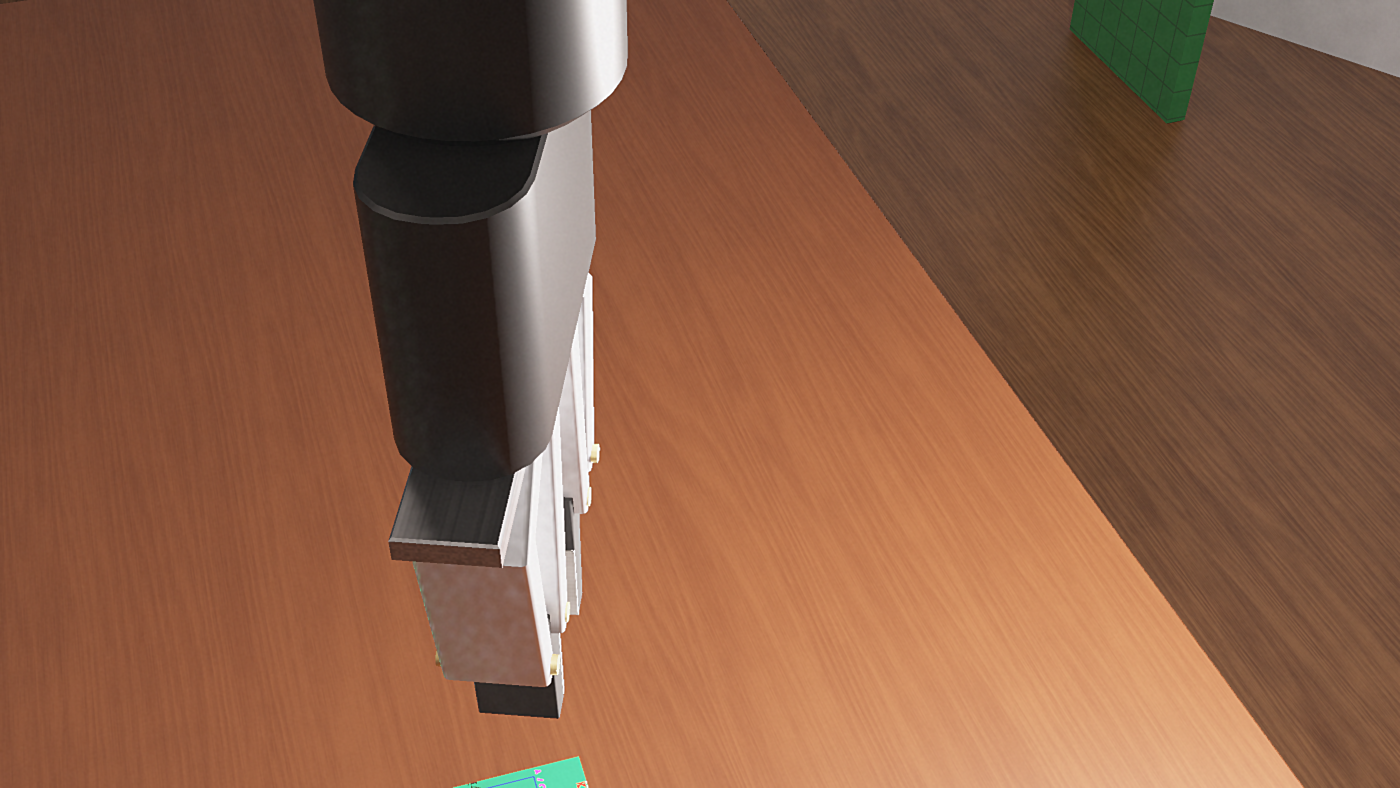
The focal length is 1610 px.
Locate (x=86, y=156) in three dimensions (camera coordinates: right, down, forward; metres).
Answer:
(-0.464, -0.180, 1.215)

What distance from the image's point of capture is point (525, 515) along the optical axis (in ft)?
1.02

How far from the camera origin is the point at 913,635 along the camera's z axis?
0.88 metres

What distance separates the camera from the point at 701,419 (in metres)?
1.00

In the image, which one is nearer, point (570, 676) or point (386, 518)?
point (570, 676)

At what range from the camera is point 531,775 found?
788 millimetres

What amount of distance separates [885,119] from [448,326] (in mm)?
2425

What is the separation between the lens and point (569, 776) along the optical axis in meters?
0.79

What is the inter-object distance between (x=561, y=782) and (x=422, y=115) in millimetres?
571

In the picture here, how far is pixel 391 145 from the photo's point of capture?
0.27m

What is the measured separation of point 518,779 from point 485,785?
16 mm

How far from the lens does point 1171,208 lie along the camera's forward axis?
2452mm

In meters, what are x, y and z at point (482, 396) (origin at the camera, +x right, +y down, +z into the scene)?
(-0.038, 0.000, 0.283)

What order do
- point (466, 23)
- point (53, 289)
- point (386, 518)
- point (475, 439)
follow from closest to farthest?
point (466, 23), point (475, 439), point (386, 518), point (53, 289)

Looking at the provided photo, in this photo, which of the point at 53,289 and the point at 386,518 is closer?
the point at 386,518

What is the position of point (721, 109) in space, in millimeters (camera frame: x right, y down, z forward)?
(17, -226, 1275)

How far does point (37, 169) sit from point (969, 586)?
0.76m

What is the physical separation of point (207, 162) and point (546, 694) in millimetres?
930

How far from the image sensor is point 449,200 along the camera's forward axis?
26.1 centimetres

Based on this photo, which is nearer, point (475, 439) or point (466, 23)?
point (466, 23)

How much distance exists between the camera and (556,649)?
0.37m

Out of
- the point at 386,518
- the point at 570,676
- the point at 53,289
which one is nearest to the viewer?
the point at 570,676

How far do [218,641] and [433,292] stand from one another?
25.85 inches
